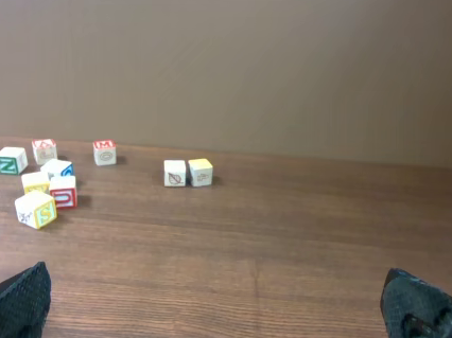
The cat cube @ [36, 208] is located 35.3 centimetres from the end effector's fingertips.
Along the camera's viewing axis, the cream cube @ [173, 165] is 50.3 centimetres out.
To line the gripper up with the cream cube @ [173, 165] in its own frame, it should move 6.5 centimetres left and 14.7 centimetres down.
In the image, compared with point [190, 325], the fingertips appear higher.
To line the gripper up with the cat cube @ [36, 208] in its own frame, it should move 20.3 centimetres left and 13.8 centimetres down.
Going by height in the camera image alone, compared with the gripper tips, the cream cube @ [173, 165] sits higher.
